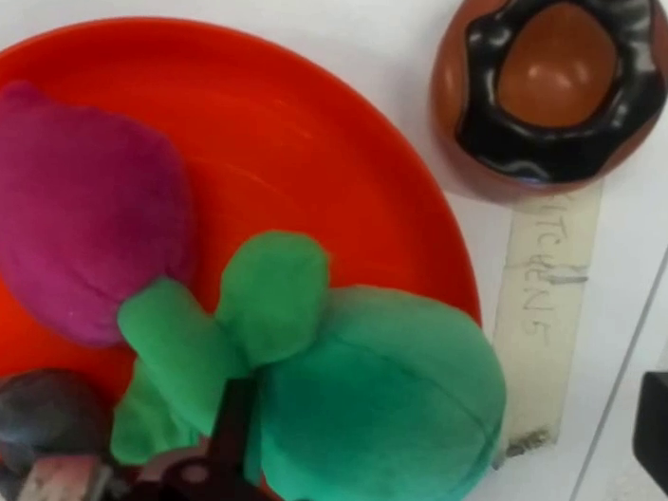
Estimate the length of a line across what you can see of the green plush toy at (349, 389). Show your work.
Actual span ~ 9.9 cm
Endpoints: (117, 321), (498, 434)
Span in pixels = sqrt((498 - 117)**2 + (434 - 321)**2) = 397 px
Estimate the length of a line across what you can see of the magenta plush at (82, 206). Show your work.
Actual span ~ 5.9 cm
Endpoints: (43, 322), (114, 114)
Span in pixels = sqrt((114 - 43)**2 + (322 - 114)**2) = 220 px
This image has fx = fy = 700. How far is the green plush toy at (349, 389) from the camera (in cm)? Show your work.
Depth = focal length * actual span / span in pixels = 700 * 9.9 / 397 = 17.5 cm
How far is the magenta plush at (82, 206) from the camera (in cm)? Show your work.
Depth = focal length * actual span / span in pixels = 700 * 5.9 / 220 = 18.8 cm
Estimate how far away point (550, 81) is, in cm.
17.6
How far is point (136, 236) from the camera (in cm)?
17.4
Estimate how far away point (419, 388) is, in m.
0.161
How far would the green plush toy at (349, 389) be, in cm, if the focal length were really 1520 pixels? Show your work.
Depth = focal length * actual span / span in pixels = 1520 * 9.9 / 397 = 37.9 cm
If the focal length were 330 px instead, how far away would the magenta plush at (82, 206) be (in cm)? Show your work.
Depth = focal length * actual span / span in pixels = 330 * 5.9 / 220 = 8.9 cm
